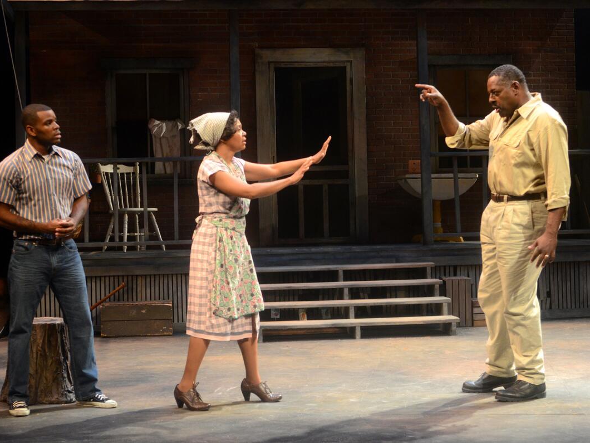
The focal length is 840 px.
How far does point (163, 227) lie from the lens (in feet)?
35.7

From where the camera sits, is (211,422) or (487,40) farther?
(487,40)

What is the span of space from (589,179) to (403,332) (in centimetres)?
428

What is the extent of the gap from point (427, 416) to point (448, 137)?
1825 mm

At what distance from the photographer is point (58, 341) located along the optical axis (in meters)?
5.41

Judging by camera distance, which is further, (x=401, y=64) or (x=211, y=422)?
(x=401, y=64)

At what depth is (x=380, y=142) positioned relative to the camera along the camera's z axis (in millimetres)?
11051

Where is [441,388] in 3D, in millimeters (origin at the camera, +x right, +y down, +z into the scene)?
(964, 1098, 5503)

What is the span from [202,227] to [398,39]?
22.4 feet

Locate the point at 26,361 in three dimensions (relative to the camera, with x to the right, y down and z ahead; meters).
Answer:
(-1.61, 0.84, 5.01)

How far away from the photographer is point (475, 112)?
36.8ft

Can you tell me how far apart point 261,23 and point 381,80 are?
174 centimetres

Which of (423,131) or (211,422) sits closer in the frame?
(211,422)

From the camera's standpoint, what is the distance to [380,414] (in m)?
4.74

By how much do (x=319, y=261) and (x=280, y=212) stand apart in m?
2.53

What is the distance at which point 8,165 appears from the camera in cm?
494

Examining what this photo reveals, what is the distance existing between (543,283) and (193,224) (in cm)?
442

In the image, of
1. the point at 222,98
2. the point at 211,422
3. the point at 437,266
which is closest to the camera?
the point at 211,422

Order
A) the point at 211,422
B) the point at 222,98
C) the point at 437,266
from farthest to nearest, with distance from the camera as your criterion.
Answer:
the point at 222,98 → the point at 437,266 → the point at 211,422

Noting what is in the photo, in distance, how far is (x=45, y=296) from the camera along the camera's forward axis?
336 inches

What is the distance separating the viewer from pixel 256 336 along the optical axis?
5077mm

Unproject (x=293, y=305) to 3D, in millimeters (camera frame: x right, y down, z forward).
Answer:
(-19, 810, 8117)

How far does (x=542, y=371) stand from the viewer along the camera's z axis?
16.7 ft
